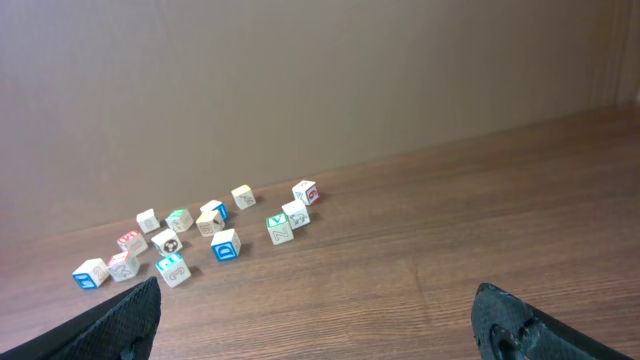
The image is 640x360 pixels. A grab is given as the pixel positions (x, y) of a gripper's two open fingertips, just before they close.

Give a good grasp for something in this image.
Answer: [[266, 240], [311, 212]]

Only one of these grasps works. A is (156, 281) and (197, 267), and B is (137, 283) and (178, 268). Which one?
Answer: A

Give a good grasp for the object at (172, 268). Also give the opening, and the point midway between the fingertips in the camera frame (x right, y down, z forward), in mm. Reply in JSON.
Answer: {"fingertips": [[158, 286], [194, 263]], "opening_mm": 53, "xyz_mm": [-191, 130, 440]}

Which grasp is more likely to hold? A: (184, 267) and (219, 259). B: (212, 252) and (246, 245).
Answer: B

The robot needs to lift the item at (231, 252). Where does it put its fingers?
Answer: [[215, 264], [240, 236]]

